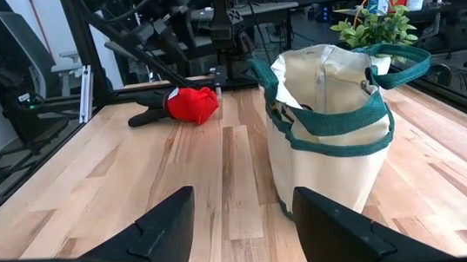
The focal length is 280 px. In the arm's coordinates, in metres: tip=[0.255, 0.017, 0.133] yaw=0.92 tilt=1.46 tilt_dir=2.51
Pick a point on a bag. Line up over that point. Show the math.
Bag: at (334, 134)
Spot straight below the gripper: below the image
Error right in the image ~ 0.074 m
Error up in the image ~ 0.116 m
Image right, in the arm's axes = (cos(yaw), sin(yaw)) = (cos(0.92), sin(0.92)) = (0.606, 0.796)
Image up, in the arm's axes = (-sin(yaw), cos(yaw)) = (-0.796, 0.606)
Move = error right * image right + error up * image up = 0.074 * (0.606, 0.796) + 0.116 * (-0.796, 0.606) = (-0.047, 0.129) m
New position = tip + move = (0.255, 0.017) + (-0.047, 0.129) = (0.208, 0.146) m
Distance to move = sqrt((-0.047)**2 + 0.129**2) = 0.137 m
Lined up already (within 0.02 m)? 0.137 >= 0.02, so no
